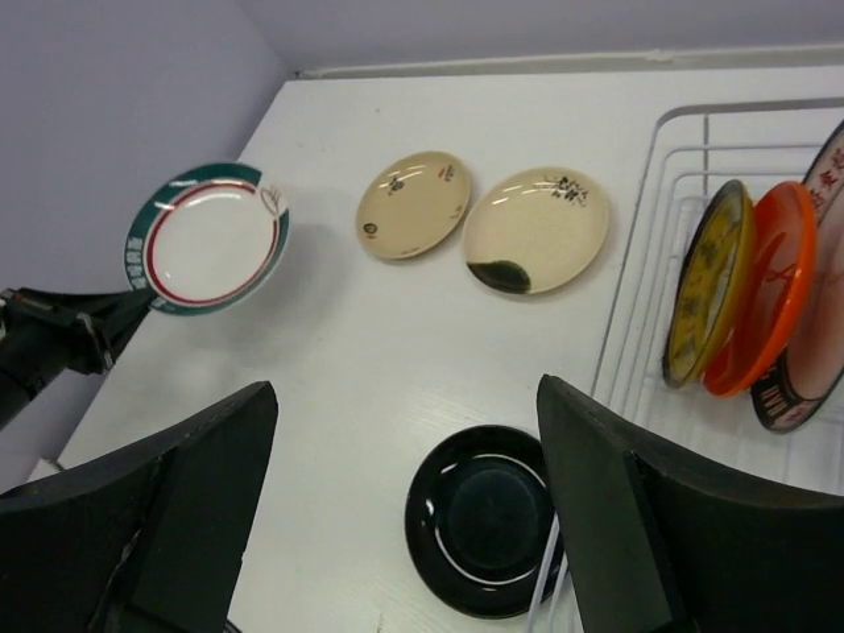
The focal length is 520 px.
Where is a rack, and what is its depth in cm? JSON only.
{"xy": [766, 144], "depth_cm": 46.7}
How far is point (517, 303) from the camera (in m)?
0.512
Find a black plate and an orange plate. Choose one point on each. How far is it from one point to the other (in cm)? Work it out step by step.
Black plate: pixel (479, 513), depth ~ 43.6 cm
Orange plate: pixel (786, 234), depth ~ 30.6 cm
Difference in the image plane ~ 27.2 cm
Depth difference = 43.6 - 30.6 = 13.0 cm
Straight-line distance = sqrt(difference in the image plane**2 + depth difference**2) = sqrt(27.2**2 + 13.0**2) = 30.1 cm
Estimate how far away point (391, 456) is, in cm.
50.1
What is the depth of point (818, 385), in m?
0.265
